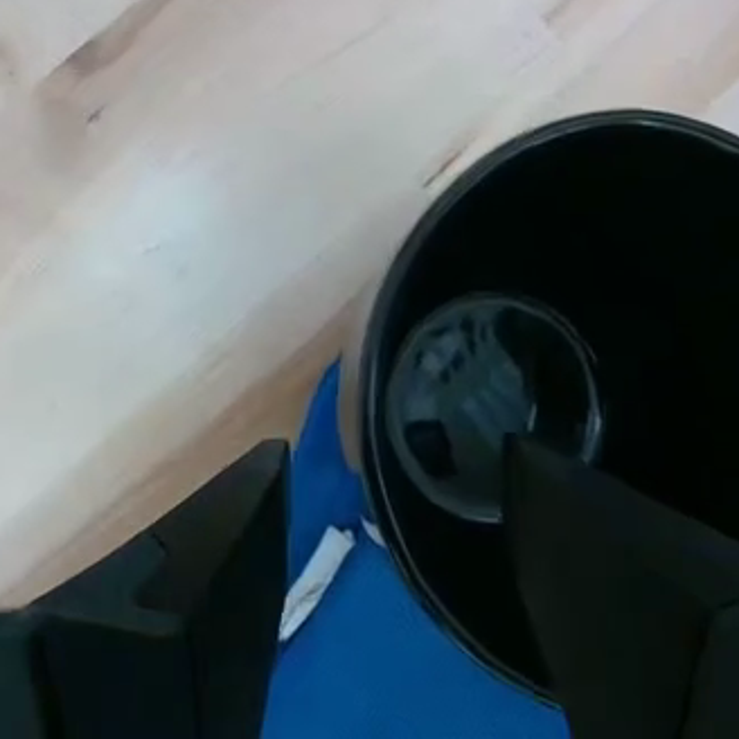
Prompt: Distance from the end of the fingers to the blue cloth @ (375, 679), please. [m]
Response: Something like 0.128 m.

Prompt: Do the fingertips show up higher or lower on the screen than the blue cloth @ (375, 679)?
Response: In the 2D image, the fingertips appear higher than the blue cloth @ (375, 679).

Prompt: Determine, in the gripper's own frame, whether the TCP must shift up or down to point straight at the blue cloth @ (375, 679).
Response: Move the gripper down.

